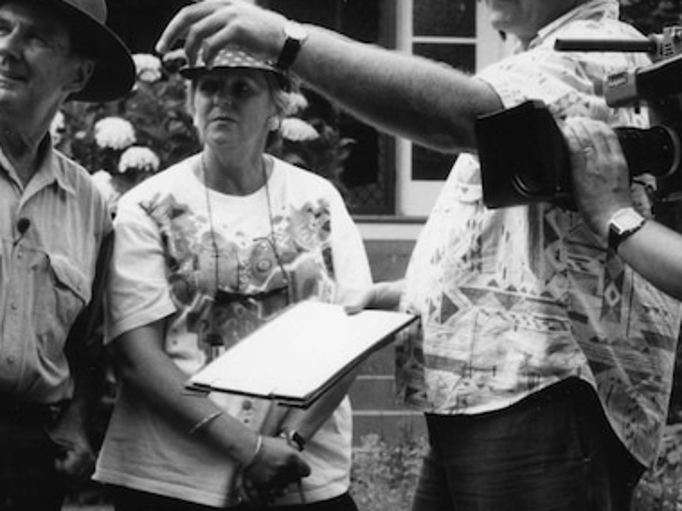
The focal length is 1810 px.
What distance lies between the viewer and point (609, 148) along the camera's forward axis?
8.57ft

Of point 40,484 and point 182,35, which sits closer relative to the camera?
point 182,35

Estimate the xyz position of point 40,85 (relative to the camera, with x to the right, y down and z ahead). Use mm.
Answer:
(-676, -383, 4171)

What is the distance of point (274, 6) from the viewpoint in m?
12.2

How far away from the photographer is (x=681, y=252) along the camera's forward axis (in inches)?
95.1

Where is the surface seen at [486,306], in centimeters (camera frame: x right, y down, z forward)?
(26, 9, 318)

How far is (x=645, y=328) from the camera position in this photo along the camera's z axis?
128 inches

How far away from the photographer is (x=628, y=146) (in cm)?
269

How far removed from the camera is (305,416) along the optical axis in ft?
14.2

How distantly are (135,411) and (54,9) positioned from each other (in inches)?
37.3

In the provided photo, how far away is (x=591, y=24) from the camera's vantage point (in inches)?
128

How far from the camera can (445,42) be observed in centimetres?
1172

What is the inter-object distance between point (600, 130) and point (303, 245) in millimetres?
1906

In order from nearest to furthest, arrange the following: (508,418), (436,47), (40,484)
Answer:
(508,418) < (40,484) < (436,47)

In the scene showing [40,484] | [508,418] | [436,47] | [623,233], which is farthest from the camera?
[436,47]

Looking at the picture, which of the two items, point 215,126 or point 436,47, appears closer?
point 215,126

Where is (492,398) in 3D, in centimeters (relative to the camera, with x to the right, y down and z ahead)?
(26, 25, 314)

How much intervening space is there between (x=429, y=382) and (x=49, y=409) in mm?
1165

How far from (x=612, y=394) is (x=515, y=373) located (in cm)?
19

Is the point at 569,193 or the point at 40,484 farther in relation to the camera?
the point at 40,484

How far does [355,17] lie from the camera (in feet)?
39.5

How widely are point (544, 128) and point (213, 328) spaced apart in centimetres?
186

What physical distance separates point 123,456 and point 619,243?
2048 mm
